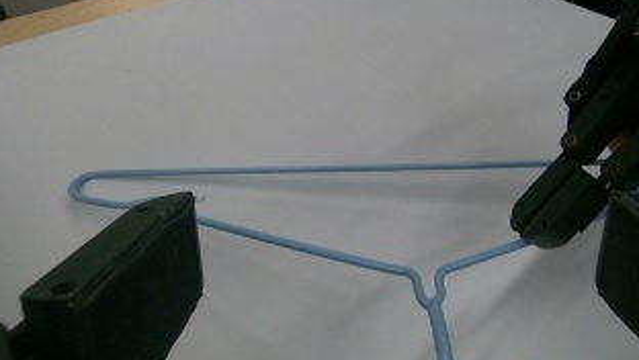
Q1. Compute the depth of pixel (x=91, y=193) in camera coordinates. Give it in centimetres. Answer in a sentence.
A1. Pixel (x=91, y=193) is at a depth of 27.9 cm.

Q2. which is nearer, pixel (x=363, y=234) or pixel (x=531, y=346)
Answer in a sentence.
A2. When pixel (x=363, y=234) and pixel (x=531, y=346) are compared by distance to the camera, the closer is pixel (x=531, y=346).

Q3. How far off is pixel (x=332, y=324) from whoever took this picture (centimetres)? Answer in a sentence.
A3. The image puts pixel (x=332, y=324) at a depth of 22.0 cm.

Q4. farther from camera: pixel (x=574, y=52) than pixel (x=363, y=99)?
A4. yes

Q5. Pixel (x=510, y=123) closer than 50 cm to the lens?
A5. yes

Q6. Please give distance of pixel (x=574, y=52) from pixel (x=510, y=123). Give it in centimetres. Answer in a sentence.
A6. From pixel (x=574, y=52) to pixel (x=510, y=123) it is 15.2 cm.

